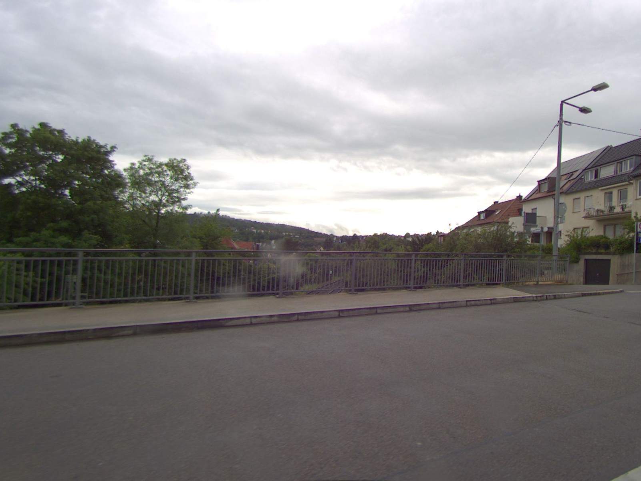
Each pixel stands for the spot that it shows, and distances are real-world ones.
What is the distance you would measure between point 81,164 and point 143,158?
10.4 metres

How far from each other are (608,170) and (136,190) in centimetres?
4114

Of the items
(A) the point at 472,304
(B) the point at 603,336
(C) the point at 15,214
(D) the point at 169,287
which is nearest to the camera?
(B) the point at 603,336

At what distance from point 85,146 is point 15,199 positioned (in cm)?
477

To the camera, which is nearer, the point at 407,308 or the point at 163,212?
the point at 407,308

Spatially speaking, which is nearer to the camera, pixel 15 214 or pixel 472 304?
pixel 472 304

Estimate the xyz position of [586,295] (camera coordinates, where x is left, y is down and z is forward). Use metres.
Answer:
(-9.00, 1.78, 12.69)

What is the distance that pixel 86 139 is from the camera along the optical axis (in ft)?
79.2

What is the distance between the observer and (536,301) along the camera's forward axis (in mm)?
11129

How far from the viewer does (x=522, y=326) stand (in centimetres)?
743

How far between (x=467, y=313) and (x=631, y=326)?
317cm

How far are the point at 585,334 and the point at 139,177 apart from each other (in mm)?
31649

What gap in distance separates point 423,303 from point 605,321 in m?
3.96

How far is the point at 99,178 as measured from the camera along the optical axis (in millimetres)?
24674

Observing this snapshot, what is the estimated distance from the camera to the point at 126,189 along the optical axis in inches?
1208

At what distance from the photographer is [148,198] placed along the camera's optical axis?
32.9 m

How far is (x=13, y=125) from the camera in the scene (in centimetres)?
2373

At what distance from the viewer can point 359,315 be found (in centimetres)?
883

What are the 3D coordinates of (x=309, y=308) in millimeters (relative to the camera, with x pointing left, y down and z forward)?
(231, 1443, 8714)

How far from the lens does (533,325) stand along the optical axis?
755cm

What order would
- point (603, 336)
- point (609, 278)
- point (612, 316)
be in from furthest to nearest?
point (609, 278) > point (612, 316) > point (603, 336)

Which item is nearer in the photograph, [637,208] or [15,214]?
[15,214]

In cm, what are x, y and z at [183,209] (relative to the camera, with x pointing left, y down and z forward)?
(1309, -285, 3915)
